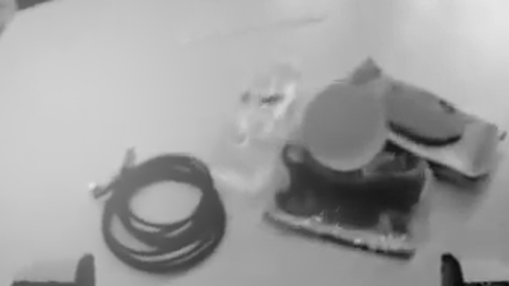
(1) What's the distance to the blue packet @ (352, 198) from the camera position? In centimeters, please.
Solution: 25.8 cm
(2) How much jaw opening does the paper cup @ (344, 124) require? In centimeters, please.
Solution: 7.1 cm
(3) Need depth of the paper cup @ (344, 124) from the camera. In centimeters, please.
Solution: 26.4 cm
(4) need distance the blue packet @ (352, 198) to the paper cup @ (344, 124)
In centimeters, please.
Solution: 6.3 cm
